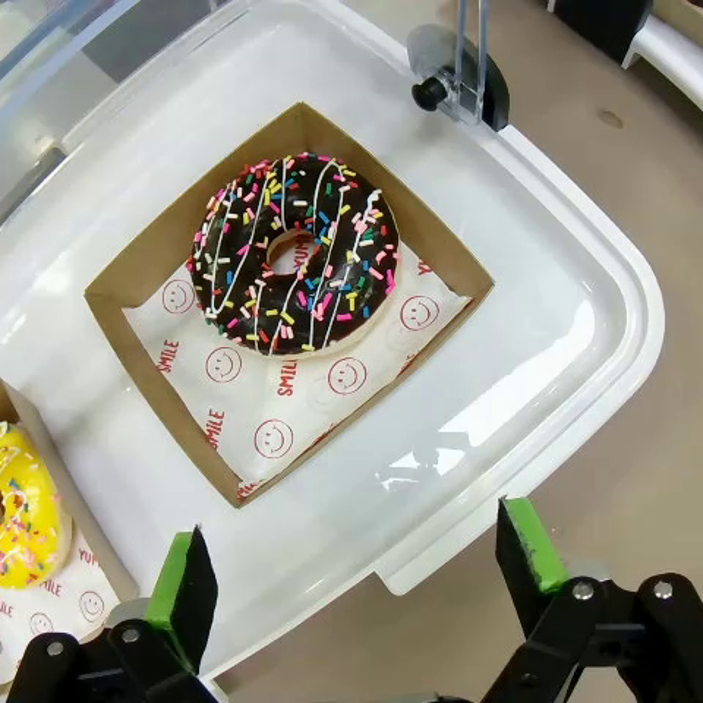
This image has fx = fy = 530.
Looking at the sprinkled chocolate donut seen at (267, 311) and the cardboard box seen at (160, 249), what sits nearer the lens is the sprinkled chocolate donut.
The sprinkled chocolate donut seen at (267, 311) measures 8.8 centimetres across.
